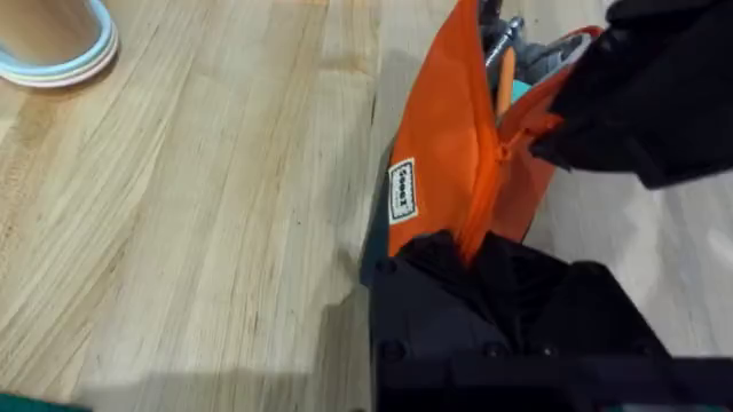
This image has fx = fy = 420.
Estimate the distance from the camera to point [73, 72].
27.0 centimeters.
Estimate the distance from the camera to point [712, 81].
12.3 centimeters.
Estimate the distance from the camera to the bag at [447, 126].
21.8 centimeters.
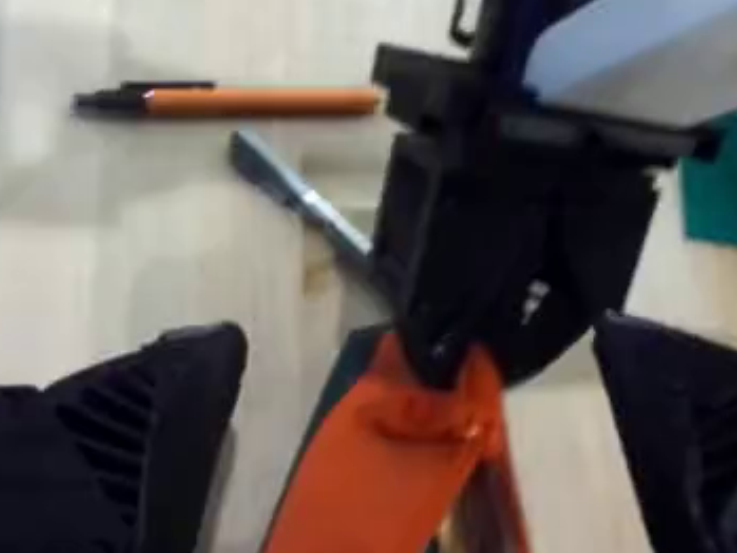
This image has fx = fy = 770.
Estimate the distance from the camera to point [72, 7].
38.3 centimeters.
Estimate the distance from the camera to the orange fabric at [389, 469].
26.7 centimeters.
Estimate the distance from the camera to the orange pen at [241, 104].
37.8 centimeters.
